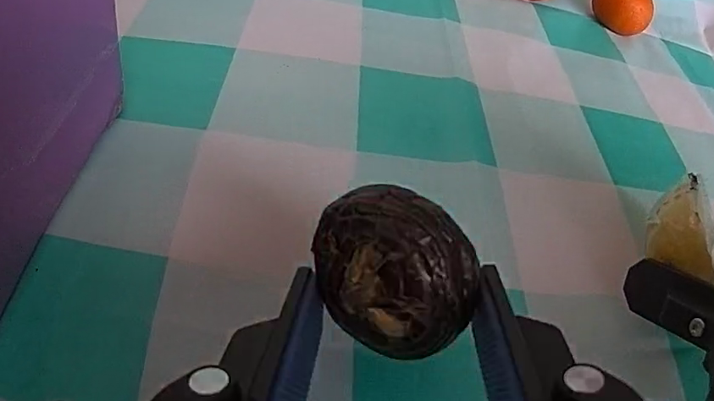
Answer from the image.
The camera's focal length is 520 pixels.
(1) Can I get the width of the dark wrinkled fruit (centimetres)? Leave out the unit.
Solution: 4.0
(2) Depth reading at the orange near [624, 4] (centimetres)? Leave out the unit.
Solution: 32.7
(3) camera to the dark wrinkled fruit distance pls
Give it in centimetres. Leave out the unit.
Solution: 10.5
